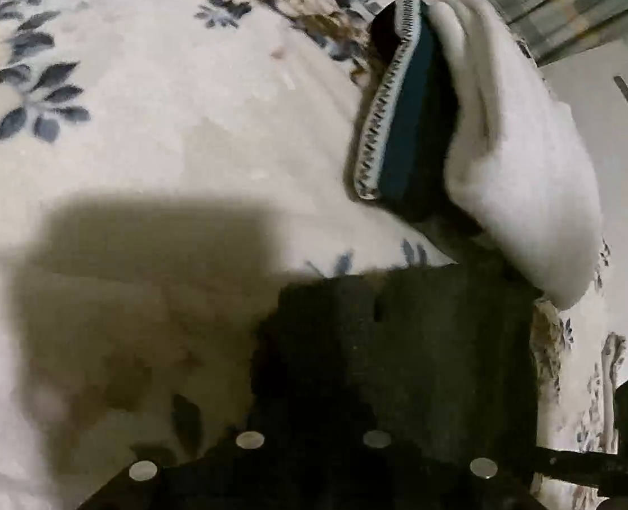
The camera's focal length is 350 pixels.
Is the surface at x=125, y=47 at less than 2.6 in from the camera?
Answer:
no
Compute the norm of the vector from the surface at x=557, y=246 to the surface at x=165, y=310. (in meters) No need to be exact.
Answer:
Looks like 0.23 m.
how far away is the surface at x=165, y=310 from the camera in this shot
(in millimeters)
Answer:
It's about 136 mm away.
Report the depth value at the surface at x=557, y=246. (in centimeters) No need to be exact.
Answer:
About 19 cm.
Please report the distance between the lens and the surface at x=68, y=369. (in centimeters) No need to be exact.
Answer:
Looks like 11 cm.
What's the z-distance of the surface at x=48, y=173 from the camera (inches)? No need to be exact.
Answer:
Around 5 in.
